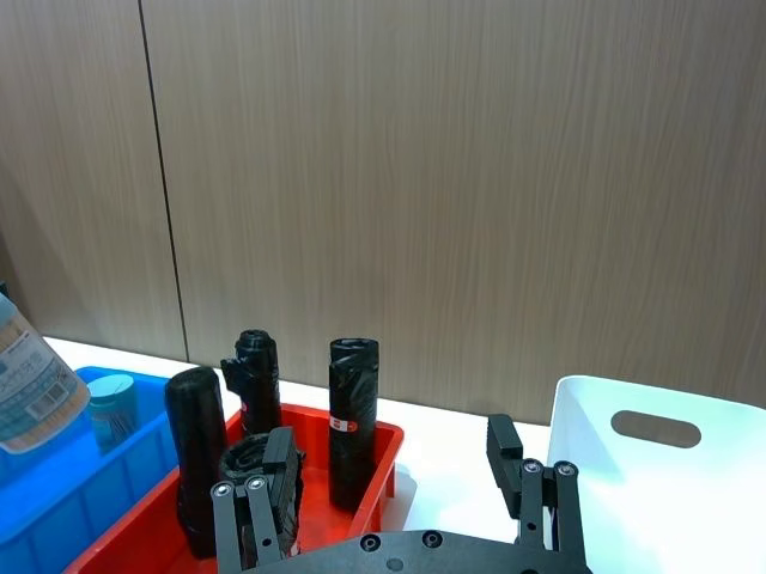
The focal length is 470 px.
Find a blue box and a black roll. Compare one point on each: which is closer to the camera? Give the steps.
Blue box: pixel (65, 490), depth ~ 37.7 cm
Black roll: pixel (352, 355), depth ~ 41.9 cm
Compare the depths: 37.7 < 41.9
Closer to the camera: blue box
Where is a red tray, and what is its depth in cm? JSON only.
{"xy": [145, 543], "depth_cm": 36.4}
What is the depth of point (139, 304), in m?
0.742
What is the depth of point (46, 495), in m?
0.469
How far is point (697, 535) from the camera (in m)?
0.427
